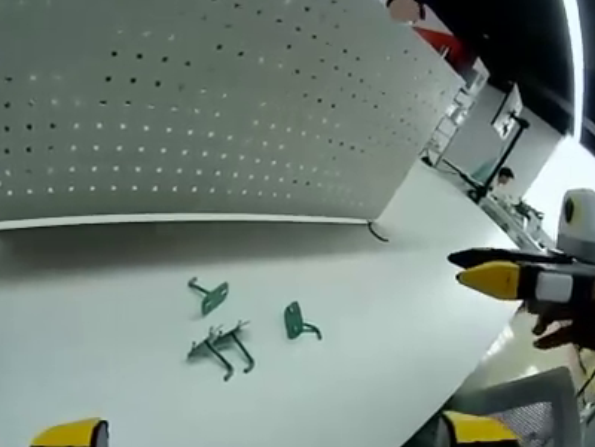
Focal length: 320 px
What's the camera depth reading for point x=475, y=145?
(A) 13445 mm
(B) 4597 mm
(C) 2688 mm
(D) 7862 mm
(B) 4597 mm
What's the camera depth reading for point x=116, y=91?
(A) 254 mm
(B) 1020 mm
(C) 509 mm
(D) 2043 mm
(A) 254 mm
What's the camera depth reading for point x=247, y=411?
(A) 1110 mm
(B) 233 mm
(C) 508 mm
(B) 233 mm
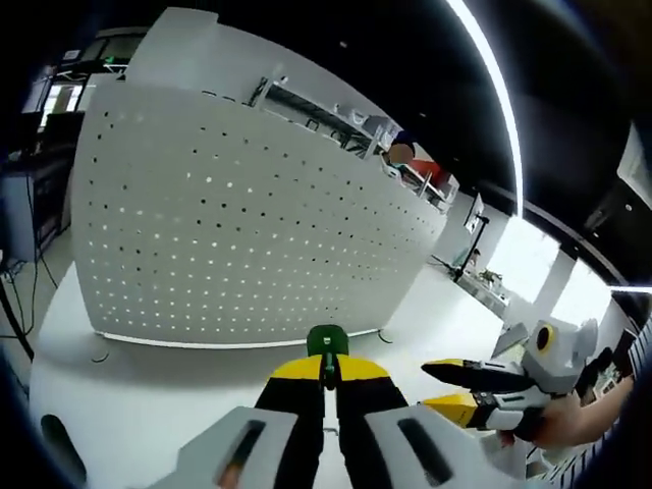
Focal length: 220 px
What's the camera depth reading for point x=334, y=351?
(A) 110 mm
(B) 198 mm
(A) 110 mm
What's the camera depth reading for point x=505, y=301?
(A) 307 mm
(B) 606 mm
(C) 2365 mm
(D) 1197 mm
(C) 2365 mm
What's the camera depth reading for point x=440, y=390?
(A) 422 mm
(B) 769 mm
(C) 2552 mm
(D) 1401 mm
(A) 422 mm
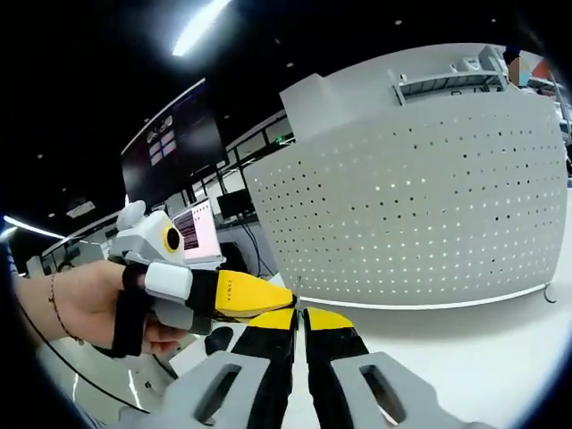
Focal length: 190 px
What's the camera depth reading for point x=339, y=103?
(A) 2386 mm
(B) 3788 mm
(A) 2386 mm
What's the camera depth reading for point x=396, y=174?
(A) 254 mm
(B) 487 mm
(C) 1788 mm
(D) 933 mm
(A) 254 mm
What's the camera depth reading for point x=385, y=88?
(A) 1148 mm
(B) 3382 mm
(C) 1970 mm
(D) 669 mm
(C) 1970 mm
